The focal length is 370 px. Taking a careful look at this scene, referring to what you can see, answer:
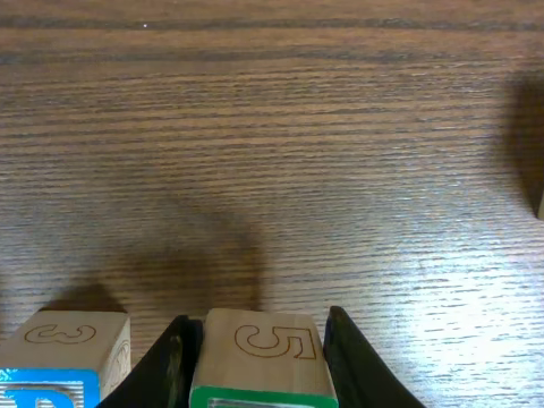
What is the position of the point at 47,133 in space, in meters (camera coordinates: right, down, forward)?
(-0.067, -0.021, 0.105)

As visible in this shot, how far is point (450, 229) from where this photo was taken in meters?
0.124

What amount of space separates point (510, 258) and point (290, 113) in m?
0.090

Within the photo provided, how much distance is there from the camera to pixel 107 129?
0.350 feet

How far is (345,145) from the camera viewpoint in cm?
11.6

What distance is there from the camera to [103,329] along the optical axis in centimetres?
10.6

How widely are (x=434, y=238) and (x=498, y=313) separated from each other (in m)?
0.037

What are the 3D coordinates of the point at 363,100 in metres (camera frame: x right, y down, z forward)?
(0.028, -0.032, 0.114)

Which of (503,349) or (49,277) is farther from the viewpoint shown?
(503,349)

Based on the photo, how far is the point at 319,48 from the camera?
4.32 inches

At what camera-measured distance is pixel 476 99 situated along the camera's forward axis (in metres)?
0.118

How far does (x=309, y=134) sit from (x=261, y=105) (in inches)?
0.68

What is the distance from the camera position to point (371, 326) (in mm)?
127

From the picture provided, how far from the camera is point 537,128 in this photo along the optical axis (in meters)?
0.122

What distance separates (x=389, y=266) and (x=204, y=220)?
63 mm

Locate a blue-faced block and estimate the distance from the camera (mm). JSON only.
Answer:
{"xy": [57, 347], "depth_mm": 95}

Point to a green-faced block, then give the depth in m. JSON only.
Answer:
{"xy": [256, 357], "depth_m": 0.084}

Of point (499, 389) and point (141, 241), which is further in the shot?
point (499, 389)
